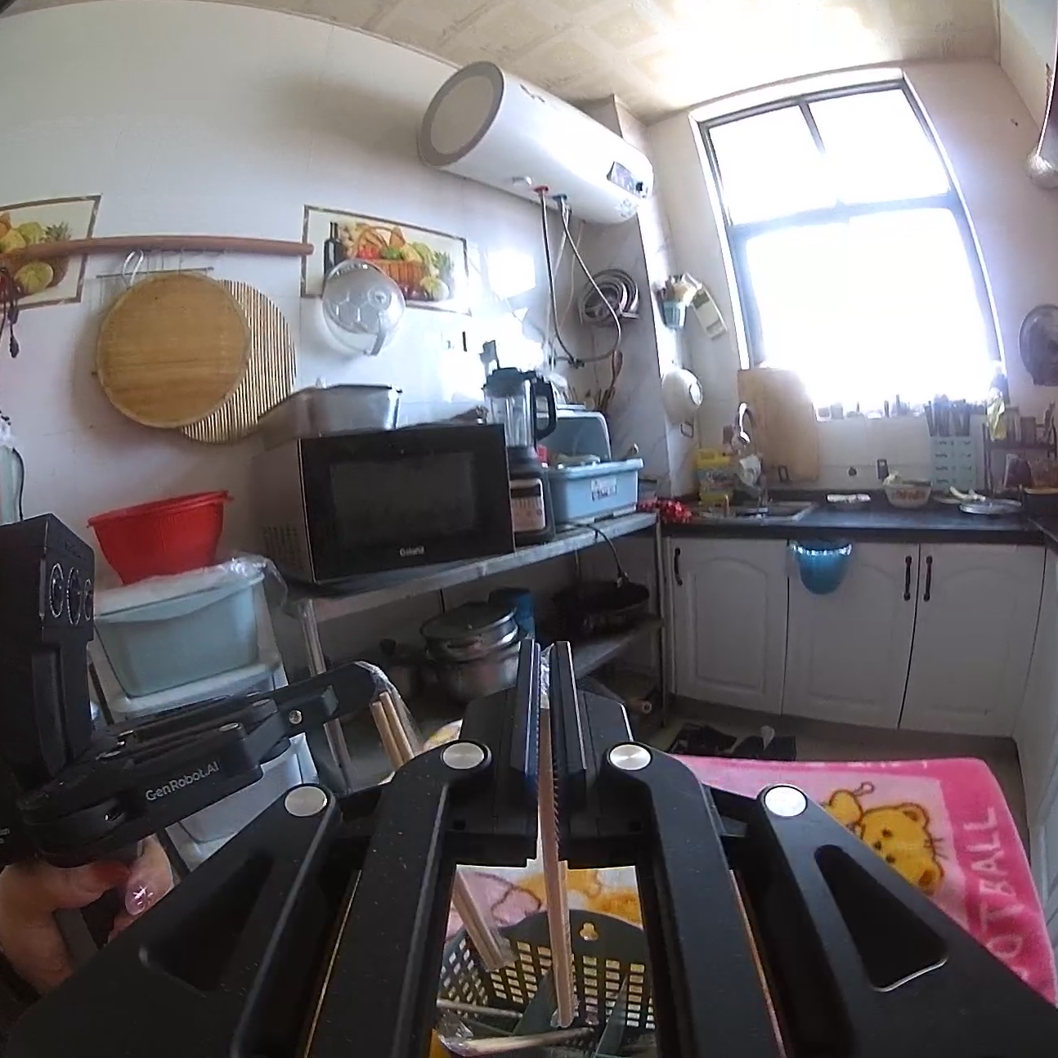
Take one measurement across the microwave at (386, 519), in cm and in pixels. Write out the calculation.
True size ≈ 25.5 cm
Endpoints: (375, 430), (393, 571)
Apparent size = sqrt((393 - 375)^2 + (571 - 430)^2) = 142 px
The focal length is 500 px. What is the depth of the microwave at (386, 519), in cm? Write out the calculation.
Depth = focal length * true size / apparent size = 500 * 25.5 / 142 = 89.8 cm
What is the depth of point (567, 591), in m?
1.74
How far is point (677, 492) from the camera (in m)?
1.94
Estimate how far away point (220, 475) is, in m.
0.97
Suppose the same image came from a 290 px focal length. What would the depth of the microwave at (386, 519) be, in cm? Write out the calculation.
Depth = focal length * true size / apparent size = 290 * 25.5 / 142 = 52.1 cm
